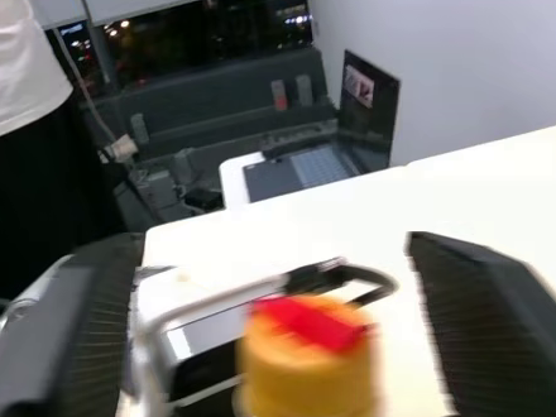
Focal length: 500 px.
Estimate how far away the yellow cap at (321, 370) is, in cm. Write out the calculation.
True span: about 2.7 cm
Edges: (243, 374), (373, 369)
Span in the image = sqrt((373 - 243)^2 + (374 - 369)^2) = 130 px
Distance from the camera = focal length * true span / span in the image = 500 * 2.7 / 130 = 10.4 cm
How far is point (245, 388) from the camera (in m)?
0.11
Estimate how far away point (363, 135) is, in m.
1.02
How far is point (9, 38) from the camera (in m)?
0.85
